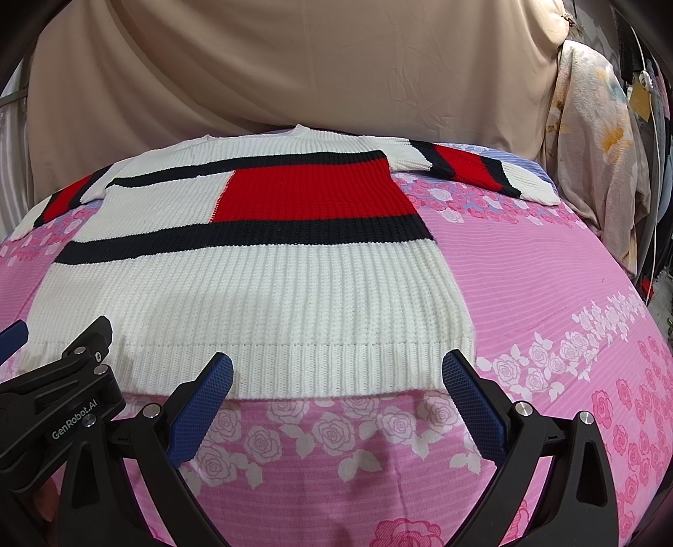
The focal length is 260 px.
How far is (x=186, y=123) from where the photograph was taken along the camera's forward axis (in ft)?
1.567

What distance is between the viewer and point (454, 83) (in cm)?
44.3

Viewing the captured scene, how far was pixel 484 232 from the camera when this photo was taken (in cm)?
30.4

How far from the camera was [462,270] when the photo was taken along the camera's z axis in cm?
24.0

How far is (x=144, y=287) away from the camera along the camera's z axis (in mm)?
186

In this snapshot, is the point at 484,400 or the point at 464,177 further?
the point at 464,177

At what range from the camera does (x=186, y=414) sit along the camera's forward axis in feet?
0.228

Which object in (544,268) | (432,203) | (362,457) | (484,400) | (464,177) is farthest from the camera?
(464,177)

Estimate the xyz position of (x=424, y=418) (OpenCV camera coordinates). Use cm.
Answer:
(5.4, 8.6, 14.2)

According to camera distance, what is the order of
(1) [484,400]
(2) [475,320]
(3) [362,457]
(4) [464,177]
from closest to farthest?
(1) [484,400] < (3) [362,457] < (2) [475,320] < (4) [464,177]

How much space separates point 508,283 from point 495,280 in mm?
17

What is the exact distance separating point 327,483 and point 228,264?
0.187 m

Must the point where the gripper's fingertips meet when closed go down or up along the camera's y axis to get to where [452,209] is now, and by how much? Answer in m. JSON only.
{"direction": "up", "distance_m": 0.140}

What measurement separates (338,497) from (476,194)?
472 millimetres

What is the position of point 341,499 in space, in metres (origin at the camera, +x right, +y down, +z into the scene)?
(0.001, 0.119, 0.105)

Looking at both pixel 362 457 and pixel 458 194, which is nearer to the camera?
pixel 362 457

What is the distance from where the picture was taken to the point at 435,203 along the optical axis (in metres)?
0.349

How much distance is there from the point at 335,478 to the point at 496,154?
2.320 ft

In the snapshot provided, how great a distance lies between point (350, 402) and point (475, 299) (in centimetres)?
14.3

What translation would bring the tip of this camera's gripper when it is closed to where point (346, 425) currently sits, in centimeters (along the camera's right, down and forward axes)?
(0.4, 4.9, 0.9)

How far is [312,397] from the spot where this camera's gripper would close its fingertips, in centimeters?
4.3

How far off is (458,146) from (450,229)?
0.386 metres

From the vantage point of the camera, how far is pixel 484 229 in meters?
0.312

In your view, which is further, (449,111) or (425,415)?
(449,111)

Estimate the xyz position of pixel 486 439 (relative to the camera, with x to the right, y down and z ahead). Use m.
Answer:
(0.051, 0.054, 0.066)

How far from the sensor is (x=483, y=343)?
17.8 cm

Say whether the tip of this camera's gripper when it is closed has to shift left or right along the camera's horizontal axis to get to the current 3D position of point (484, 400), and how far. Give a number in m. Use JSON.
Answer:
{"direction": "right", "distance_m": 0.051}
